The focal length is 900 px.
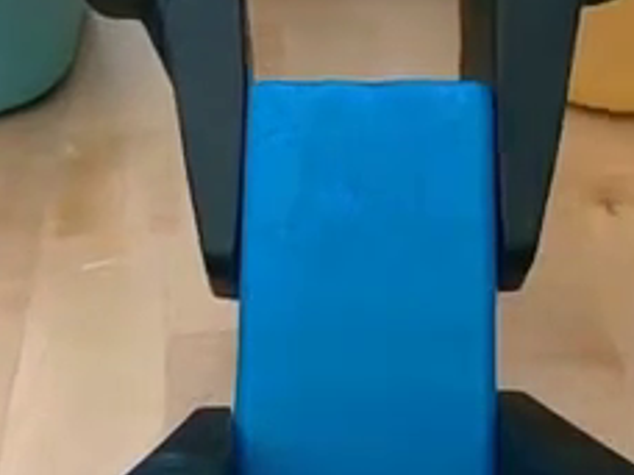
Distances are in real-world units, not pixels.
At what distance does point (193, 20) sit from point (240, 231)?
0.029 m

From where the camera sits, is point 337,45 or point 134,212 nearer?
point 134,212

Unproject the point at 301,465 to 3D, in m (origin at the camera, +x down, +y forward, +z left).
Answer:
(0.025, 0.096, 0.002)

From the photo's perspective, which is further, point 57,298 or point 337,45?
point 337,45

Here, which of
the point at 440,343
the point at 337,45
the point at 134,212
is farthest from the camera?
the point at 337,45

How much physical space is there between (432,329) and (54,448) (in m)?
0.178

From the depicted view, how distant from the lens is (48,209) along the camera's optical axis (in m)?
0.332

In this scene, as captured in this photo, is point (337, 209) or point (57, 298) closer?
point (337, 209)

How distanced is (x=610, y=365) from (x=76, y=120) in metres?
0.234

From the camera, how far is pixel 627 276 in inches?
12.39

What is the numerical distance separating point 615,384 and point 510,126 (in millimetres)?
185

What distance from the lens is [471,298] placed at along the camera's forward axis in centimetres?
10.1

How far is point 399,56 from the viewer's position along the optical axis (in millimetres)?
429

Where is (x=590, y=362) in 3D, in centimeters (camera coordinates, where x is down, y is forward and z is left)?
(3.9, 28.2, -8.4)

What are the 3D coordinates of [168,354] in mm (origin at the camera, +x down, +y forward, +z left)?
(37, 278, 47)

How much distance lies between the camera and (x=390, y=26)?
45.1 cm

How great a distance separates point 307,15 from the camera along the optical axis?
0.459m

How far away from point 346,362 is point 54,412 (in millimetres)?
182

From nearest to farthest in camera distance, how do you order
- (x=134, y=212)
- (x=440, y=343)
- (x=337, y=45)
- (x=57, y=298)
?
(x=440, y=343) < (x=57, y=298) < (x=134, y=212) < (x=337, y=45)

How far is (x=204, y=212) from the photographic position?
0.109m

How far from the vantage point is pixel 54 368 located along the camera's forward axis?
0.889 feet

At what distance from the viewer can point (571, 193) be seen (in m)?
0.352
